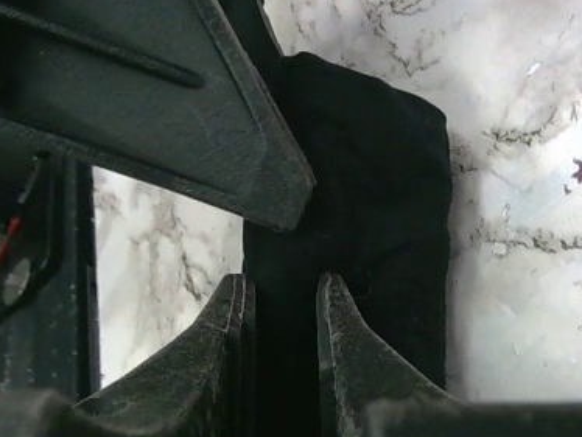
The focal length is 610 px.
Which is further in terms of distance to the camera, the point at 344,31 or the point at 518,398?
the point at 344,31

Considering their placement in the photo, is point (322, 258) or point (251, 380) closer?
point (251, 380)

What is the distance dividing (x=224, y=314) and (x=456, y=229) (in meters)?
0.082

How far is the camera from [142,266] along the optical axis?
0.292 meters

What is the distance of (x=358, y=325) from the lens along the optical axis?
0.106 meters

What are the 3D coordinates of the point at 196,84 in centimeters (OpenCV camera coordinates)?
(-2.0, -2.9, 13.0)

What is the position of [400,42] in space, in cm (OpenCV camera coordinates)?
(4.0, -6.3, 21.8)

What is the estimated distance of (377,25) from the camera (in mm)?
232

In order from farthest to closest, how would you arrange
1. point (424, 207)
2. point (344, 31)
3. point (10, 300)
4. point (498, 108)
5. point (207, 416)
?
point (10, 300)
point (344, 31)
point (498, 108)
point (424, 207)
point (207, 416)

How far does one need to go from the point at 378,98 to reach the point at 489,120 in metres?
0.042

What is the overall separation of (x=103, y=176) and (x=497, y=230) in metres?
0.269

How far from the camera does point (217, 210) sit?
0.863ft

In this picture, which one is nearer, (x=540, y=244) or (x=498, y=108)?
(x=540, y=244)

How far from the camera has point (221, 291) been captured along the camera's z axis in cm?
13.1

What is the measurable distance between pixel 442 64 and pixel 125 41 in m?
0.109

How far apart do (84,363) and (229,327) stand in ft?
0.747

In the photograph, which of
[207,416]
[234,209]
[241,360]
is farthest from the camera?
[234,209]

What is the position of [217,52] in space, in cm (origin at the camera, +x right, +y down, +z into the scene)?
(-1.6, -3.5, 13.0)

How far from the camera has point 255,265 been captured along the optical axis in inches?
5.34

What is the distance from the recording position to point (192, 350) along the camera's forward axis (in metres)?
0.096

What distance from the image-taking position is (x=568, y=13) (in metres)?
0.169

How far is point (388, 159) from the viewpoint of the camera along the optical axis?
0.496 ft
